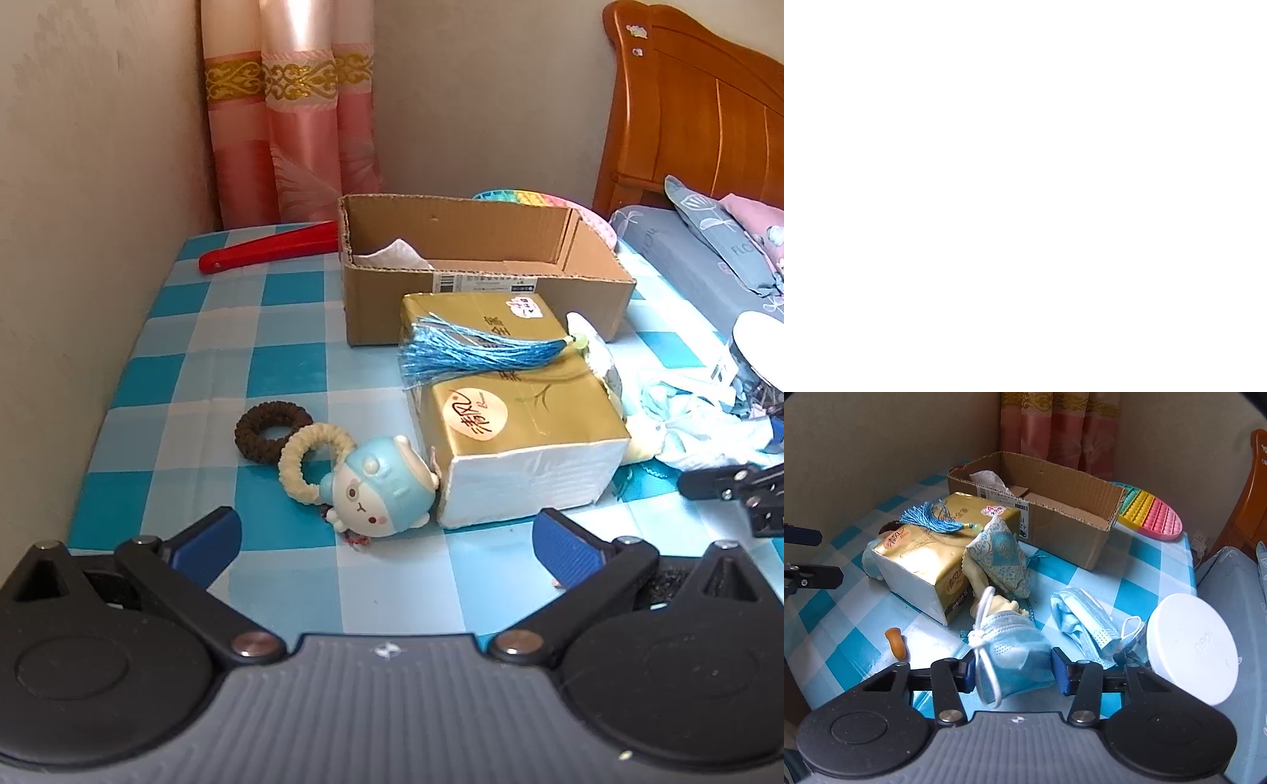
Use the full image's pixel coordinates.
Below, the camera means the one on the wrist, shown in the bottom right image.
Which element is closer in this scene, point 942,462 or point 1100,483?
point 1100,483

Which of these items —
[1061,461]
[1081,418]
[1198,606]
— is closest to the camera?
[1198,606]

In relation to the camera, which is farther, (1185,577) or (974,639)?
(1185,577)

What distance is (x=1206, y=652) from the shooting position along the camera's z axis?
0.392ft

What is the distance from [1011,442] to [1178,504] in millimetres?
845

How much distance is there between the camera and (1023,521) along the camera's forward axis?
0.847 ft

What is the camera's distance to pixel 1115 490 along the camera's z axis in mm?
282

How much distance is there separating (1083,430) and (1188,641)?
723 mm

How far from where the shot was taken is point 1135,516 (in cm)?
34.4

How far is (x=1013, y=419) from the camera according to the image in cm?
48.4

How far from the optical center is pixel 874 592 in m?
0.23

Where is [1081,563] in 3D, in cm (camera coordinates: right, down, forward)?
(7.6, -4.2, 25.9)

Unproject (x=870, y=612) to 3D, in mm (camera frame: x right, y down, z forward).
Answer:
(-160, 14, 208)

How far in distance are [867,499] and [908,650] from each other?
0.33 metres

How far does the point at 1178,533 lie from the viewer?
1.073 feet

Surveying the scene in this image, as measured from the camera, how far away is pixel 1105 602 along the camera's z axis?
23.3cm

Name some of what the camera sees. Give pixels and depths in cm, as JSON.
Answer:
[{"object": "crumpled blue face mask", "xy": [1013, 657], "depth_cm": 11.8}, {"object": "checked tablecloth", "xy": [1131, 591], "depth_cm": 24.7}]

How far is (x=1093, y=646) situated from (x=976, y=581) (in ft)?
0.35
